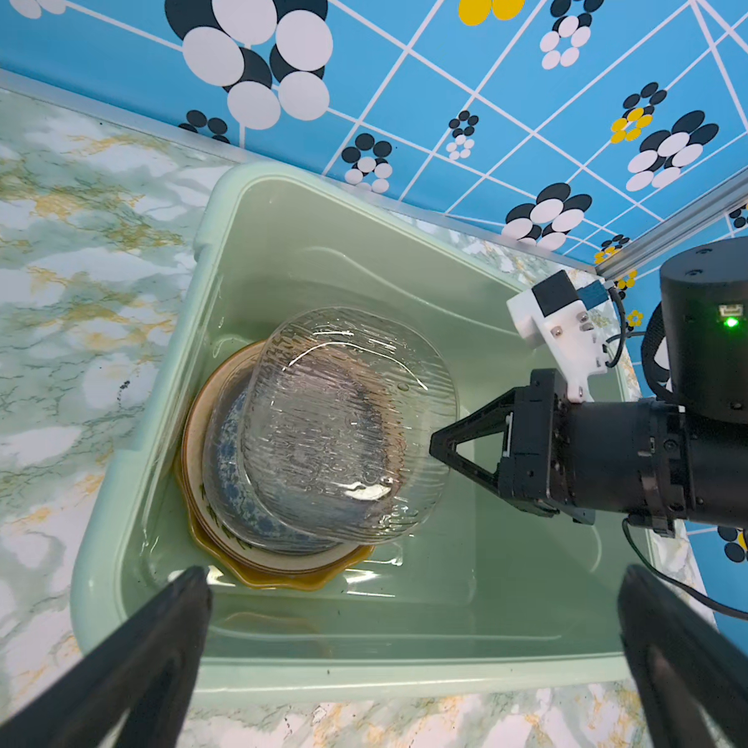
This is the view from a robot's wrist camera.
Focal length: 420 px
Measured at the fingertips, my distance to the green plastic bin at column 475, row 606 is 16 inches.
